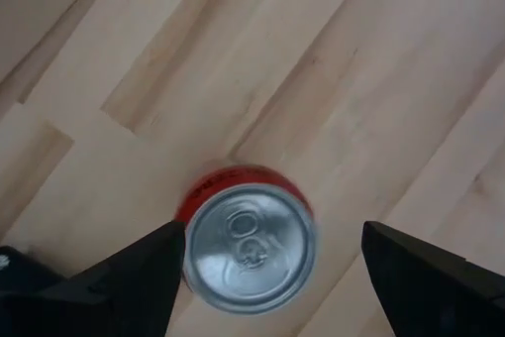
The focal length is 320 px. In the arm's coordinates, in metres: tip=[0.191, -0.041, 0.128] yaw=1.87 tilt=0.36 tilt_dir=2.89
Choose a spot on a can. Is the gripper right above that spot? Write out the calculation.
Can: at (244, 212)
Going straight down, the gripper lands at: (268, 228)
Error right in the image ≈ -0.011 m
Error up in the image ≈ 0.006 m
Image right, in the arm's axes = (cos(yaw), sin(yaw)) = (cos(1.87), sin(1.87)) = (-0.295, 0.956)
Image up, in the arm's axes = (-sin(yaw), cos(yaw)) = (-0.956, -0.295)
Move = error right × image right + error up × image up = -0.011 × (-0.295, 0.956) + 0.006 × (-0.956, -0.295) = (-0.002, -0.012) m
Target = tip + move = (0.191, -0.041) + (-0.002, -0.012) = (0.189, -0.053) m
Length of the move = √((-0.002)² + (-0.012)²) = 0.012 m
Lined up (within 0.02 m)? 0.012 < 0.02, so yes
